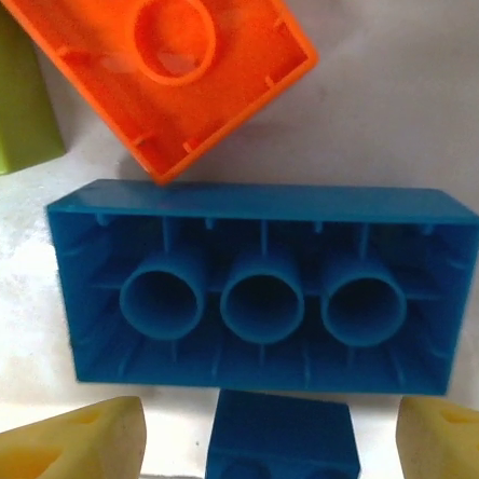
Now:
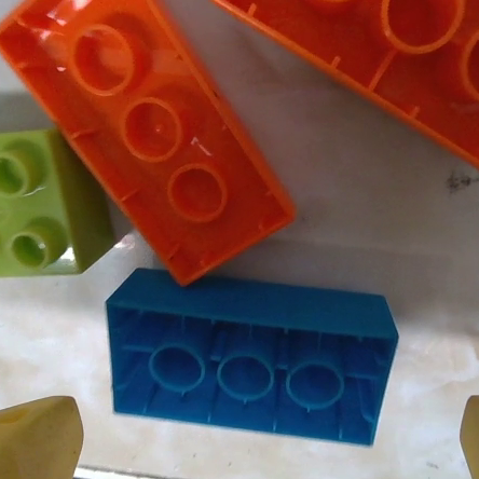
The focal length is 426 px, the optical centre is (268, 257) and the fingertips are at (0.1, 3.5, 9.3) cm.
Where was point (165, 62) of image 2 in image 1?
out of view
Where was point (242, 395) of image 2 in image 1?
[258, 336]
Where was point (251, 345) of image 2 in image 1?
[268, 259]
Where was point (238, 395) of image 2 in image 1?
[254, 337]
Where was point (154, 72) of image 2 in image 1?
out of view
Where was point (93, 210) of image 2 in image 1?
[24, 90]
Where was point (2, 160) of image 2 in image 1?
out of view
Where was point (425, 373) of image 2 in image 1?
out of view
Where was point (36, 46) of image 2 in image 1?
out of view
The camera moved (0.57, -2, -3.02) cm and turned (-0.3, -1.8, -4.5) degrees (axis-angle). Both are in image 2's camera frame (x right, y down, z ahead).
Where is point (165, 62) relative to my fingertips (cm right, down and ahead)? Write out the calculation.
Match in image 1: out of view, so can't triangulate
Depth by eye ≈ 8.7 cm
Right of the camera = (x − centre x) × depth / focal length = (165 − 268) × 8.7 / 426 = -2.1 cm
Down from the camera = (y − centre y) × depth / focal length = (62 − 257) × 8.7 / 426 = -4.0 cm
From the fingertips = (right, down, depth) − fingertips = (-2.1, -4.0, 8.7) − (0.1, 3.5, 9.3) = (-2.2, -7.5, -0.6) cm
Between the fingers? no
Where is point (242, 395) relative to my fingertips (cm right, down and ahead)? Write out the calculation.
Match in image 1: (258, 336)
Lens distortion: small
With the camera's turn undone = (258, 336) rotated by (0.3, 1.8, 4.5) degrees = (265, 333)
Disparity in y = 333 − 395 = -62 px
Pixels from centre = 333 − 257 = 76 px
Depth = (focal length × move down − pixels from centre × move ahead) / disparity = (426 × (-2) − 76 × (-3.02)) / (-62) = (-852 − (-229.52)) / (-62) = -622.48 / (-62) = 10.0 cm
Right of the camera = (x − centre x) × depth / focal length = (242 − 268) × 10.0 / 426 = -0.6 cm
Down from the camera = (y − centre y) × depth / focal length = (395 − 257) × 10.0 / 426 = 3.2 cm
From the fingertips = (right, down, depth) − fingertips = (-0.6, 3.2, 10.0) − (0.1, 3.5, 9.3) = (-0.7, -0.3, 0.7) cm
Between the fingers? maybe
